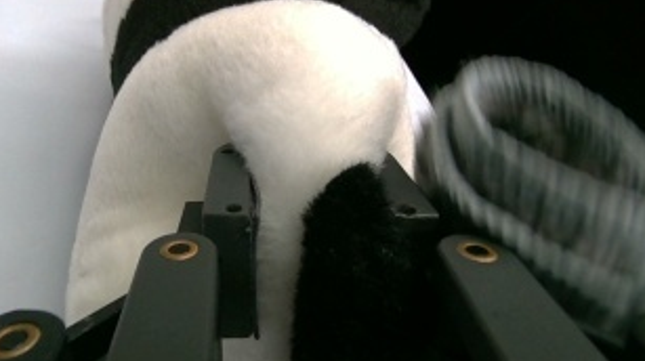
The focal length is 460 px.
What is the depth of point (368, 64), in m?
0.10
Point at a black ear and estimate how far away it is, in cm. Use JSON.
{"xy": [358, 317], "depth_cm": 7.8}
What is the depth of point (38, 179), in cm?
19.8
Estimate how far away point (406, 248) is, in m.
0.08
